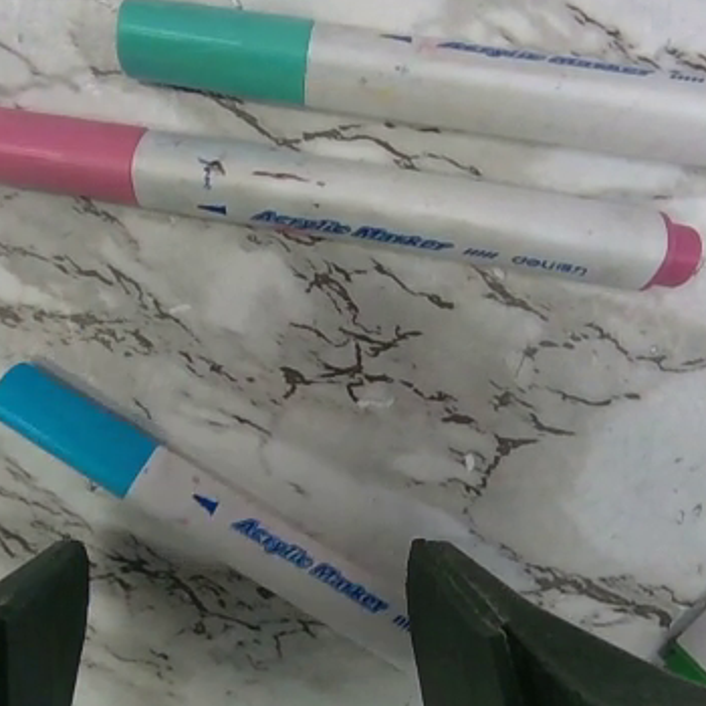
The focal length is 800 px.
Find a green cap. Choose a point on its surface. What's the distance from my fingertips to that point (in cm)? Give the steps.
Where the fingertips would meet: at (247, 555), depth ≈ 14.9 cm
Green cap: at (188, 45), depth ≈ 12.3 cm
Ahead = object depth - fingertip depth = 12.3 - 14.9 = -2.6 cm
Right of the fingertips ≈ -0.8 cm
Down from the fingertips ≈ -8.2 cm
Distance = sqrt(ahead^2 + right^2 + down^2) = sqrt((-2.6)^2 + (-0.8)^2 + (-8.2)^2) = 8.6 cm
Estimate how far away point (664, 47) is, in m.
0.126
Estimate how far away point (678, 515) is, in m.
0.150
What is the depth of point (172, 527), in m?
0.158
